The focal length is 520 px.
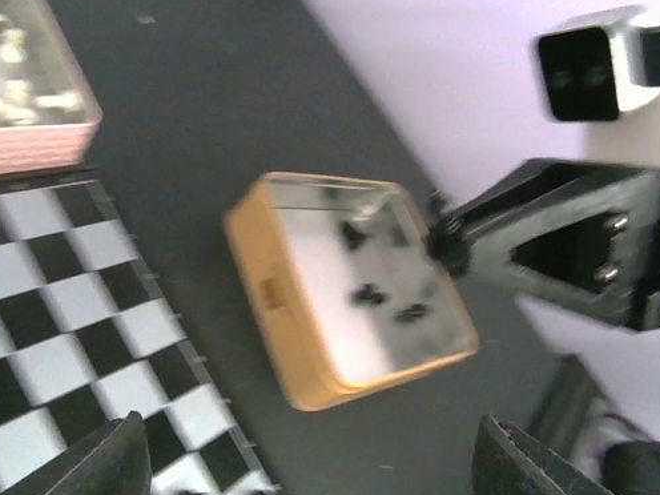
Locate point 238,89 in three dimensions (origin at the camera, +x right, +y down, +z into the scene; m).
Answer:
(-0.094, -0.162, 0.539)

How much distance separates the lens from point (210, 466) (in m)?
0.305

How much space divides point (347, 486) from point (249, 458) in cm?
9.5

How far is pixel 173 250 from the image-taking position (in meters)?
0.386

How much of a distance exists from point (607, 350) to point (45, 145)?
69.7cm

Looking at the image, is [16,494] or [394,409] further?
[394,409]

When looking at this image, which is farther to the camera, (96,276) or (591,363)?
(591,363)

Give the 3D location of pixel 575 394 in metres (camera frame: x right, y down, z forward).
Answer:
(0.307, 0.184, 0.655)

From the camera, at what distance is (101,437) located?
0.258ft

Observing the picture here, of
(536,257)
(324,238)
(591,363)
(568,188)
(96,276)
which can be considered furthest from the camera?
(591,363)

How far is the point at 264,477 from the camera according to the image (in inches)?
12.73

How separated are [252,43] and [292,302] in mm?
358

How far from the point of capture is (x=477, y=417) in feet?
1.689

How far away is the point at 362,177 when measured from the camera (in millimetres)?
604

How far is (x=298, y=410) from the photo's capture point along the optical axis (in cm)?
38.5

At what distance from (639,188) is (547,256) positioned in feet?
0.147

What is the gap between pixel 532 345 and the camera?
0.658 metres

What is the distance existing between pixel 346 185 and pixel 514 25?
13.74 inches

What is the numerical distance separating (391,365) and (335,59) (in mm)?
435

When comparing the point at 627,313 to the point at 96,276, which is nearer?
the point at 627,313

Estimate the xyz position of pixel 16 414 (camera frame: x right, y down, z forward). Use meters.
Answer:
(-0.159, 0.085, 0.254)

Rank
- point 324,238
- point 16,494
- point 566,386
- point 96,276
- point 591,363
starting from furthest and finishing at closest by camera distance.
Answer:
point 591,363 > point 566,386 > point 324,238 > point 96,276 > point 16,494

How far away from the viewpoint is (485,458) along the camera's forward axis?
89 mm
